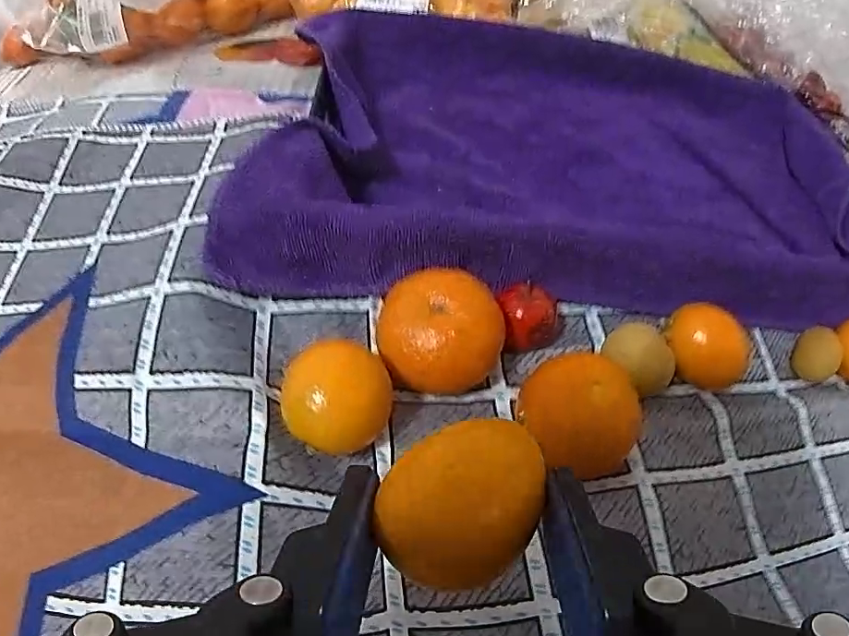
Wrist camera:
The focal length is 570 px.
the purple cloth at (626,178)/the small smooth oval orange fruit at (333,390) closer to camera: The small smooth oval orange fruit.
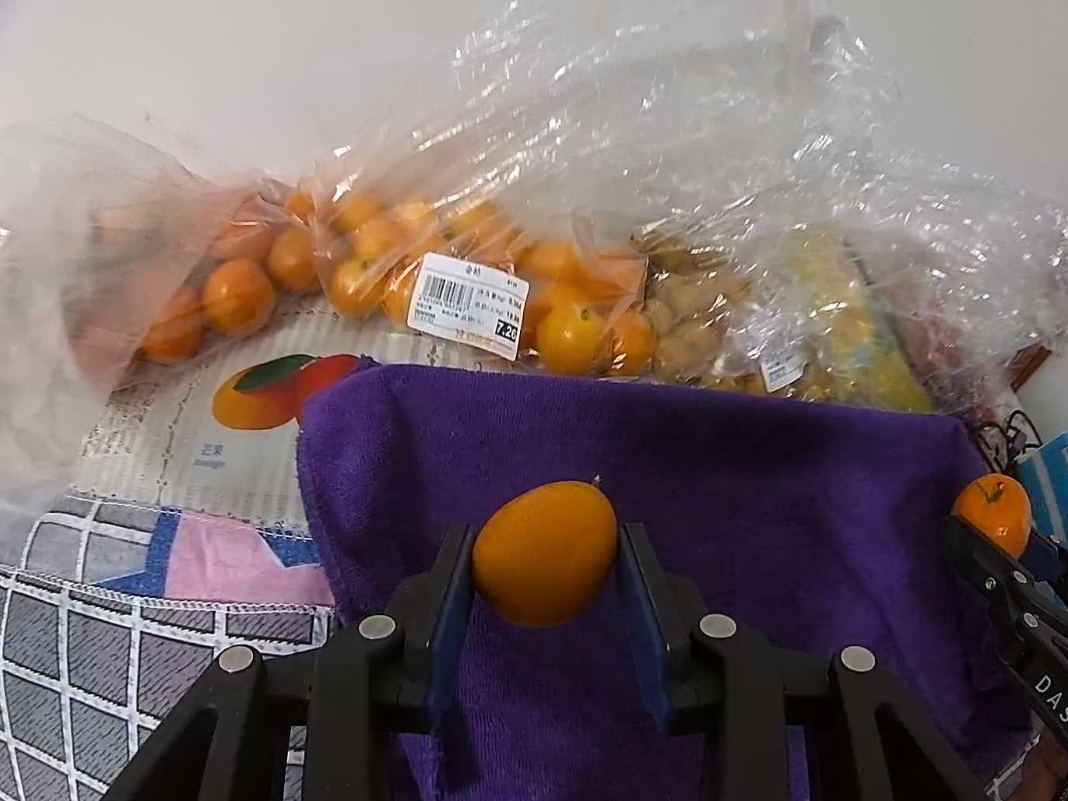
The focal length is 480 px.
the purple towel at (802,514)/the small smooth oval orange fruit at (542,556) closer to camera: The small smooth oval orange fruit.
